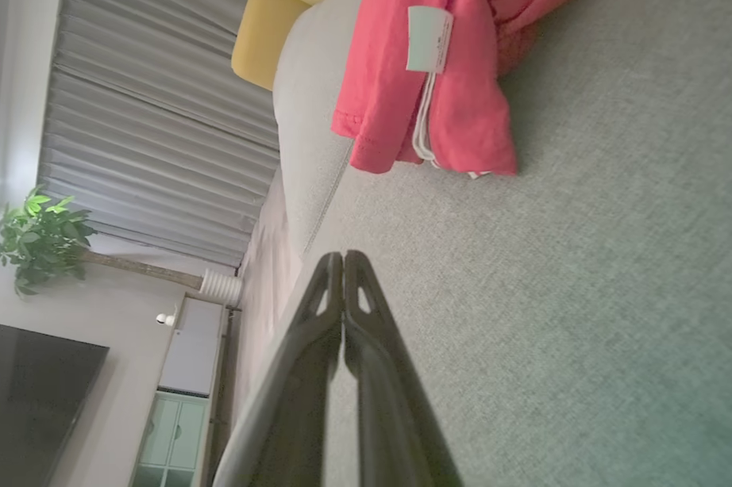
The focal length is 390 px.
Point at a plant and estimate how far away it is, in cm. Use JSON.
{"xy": [42, 238], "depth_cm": 289.5}
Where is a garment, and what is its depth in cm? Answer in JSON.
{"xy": [458, 36], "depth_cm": 16.9}
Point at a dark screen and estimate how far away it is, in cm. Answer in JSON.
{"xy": [1, 408], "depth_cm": 212.2}
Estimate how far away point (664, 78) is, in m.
0.130
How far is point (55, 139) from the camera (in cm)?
349.4
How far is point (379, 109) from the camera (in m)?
0.200
